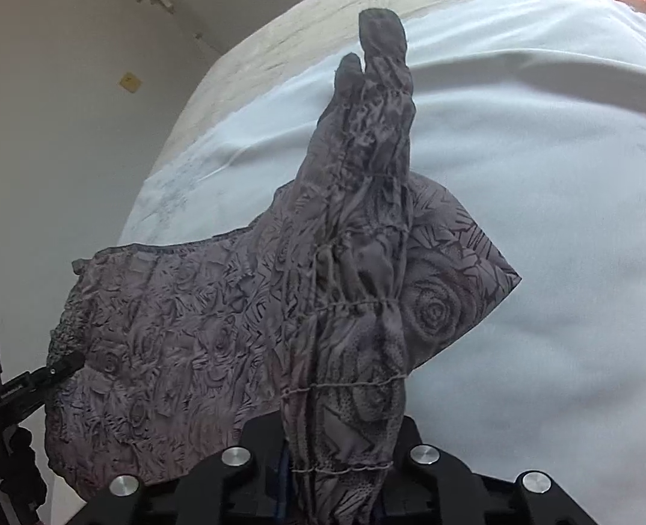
[request] How far does the surface at (508, 348) lie from the point of view of this shot?
[reply] 173 mm.
[request] How far does the surface at (547, 173) lie from the point of view of this shot?
[reply] 207 mm.
[request] How far does the surface at (406, 453) lie from the point of view of this shot?
[reply] 79 mm.
[request] How far does the surface at (553, 113) lie from the point of view of this shot?
[reply] 223 mm.
[request] How far does the surface at (601, 192) lie from the point of view of this shot?
[reply] 177 mm.
[request] How far does the surface at (104, 97) lie from the point of view of this shot?
[reply] 1204 mm.
[request] From the camera's point of view, is the surface at (155, 42) more than 800 mm away? (yes/no)
[reply] Yes.
